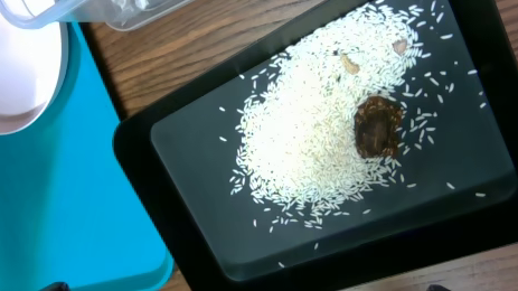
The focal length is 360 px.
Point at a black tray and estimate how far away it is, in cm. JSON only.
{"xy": [418, 232], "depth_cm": 27.6}
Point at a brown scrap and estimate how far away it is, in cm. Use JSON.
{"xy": [378, 115], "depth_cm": 25.7}
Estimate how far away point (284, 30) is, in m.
0.259
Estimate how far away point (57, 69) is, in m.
0.312
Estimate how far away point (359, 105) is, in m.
0.261
